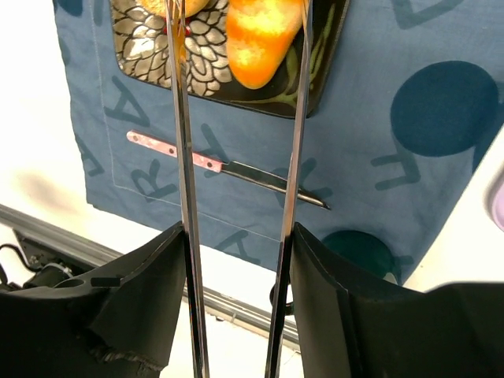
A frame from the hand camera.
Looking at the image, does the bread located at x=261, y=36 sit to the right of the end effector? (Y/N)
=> Y.
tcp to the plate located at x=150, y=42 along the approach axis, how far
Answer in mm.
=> The axial distance from the jaws to the plate located at x=150, y=42 is 195 millimetres.
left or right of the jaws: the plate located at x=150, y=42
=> The side of the gripper that the plate located at x=150, y=42 is on is the left.
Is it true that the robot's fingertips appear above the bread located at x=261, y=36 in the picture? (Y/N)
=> N.
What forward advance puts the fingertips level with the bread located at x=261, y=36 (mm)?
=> In the gripper's forward direction, the gap from the tips to the bread located at x=261, y=36 measures 141 millimetres.
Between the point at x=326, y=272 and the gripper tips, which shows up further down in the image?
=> The point at x=326, y=272 is further down in the image.
